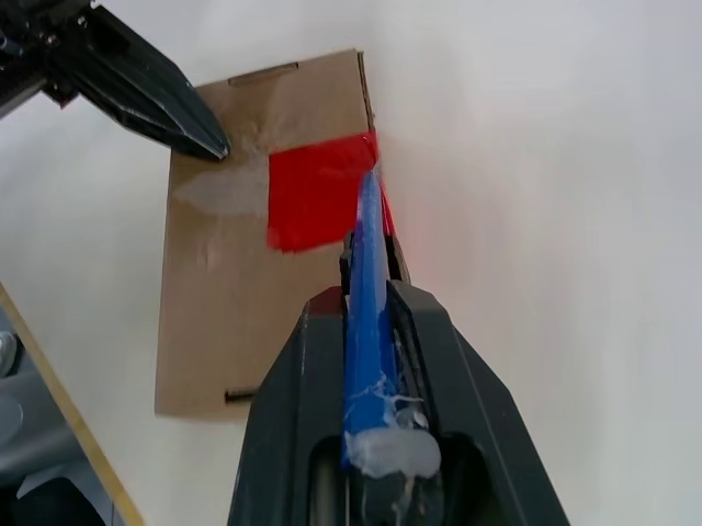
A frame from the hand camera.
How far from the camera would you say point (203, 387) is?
around 5.7 inches
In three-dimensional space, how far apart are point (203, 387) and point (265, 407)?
around 3.6 inches
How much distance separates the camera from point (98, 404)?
around 8.8 inches
